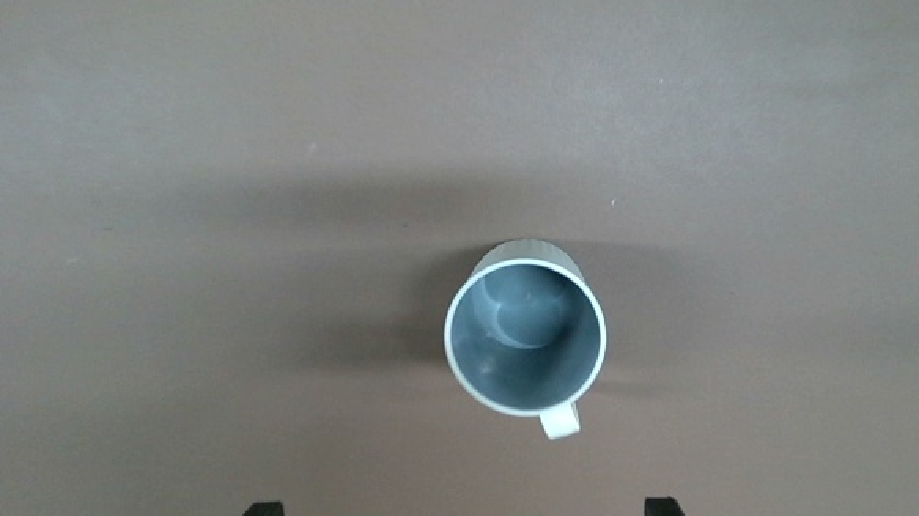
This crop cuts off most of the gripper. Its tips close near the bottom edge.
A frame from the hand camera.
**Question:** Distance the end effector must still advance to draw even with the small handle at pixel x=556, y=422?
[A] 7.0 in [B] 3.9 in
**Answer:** [A]

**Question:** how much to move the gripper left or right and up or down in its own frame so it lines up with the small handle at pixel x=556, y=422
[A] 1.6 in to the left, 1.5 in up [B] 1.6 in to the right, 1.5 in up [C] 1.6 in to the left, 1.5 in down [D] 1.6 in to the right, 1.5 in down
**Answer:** [D]

